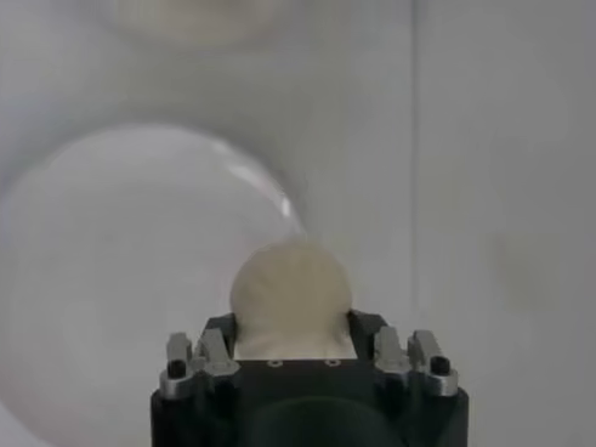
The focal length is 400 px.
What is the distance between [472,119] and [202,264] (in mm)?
420

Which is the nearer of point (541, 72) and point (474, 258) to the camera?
point (474, 258)

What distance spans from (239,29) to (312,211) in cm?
21.4

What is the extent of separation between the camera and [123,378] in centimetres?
37.0

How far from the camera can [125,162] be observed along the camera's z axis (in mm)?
364

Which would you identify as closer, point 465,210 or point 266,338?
point 266,338

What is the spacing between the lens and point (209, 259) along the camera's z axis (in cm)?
40.8

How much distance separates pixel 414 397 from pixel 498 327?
509 millimetres

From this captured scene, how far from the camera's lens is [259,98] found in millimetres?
441

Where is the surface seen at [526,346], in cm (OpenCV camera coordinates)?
(34.3, 18.6, 61.3)

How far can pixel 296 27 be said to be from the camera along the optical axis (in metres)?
0.46

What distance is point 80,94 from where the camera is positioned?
0.36 meters

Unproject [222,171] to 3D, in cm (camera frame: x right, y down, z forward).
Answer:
(-7.7, -5.2, 40.2)

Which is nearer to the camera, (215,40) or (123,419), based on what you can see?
(123,419)

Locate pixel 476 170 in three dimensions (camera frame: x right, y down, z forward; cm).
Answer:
(24.7, -7.3, 56.9)

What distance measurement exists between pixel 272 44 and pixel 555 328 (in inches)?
23.45

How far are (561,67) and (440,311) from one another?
1.435 ft

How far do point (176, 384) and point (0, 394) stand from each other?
28.2cm

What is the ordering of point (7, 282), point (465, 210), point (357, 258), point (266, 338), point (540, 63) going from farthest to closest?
1. point (540, 63)
2. point (465, 210)
3. point (357, 258)
4. point (7, 282)
5. point (266, 338)

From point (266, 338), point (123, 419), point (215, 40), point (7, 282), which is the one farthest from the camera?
point (215, 40)

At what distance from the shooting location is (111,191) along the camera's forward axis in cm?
36.4

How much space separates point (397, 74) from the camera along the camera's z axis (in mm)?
524

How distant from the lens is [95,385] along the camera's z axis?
1.178 ft
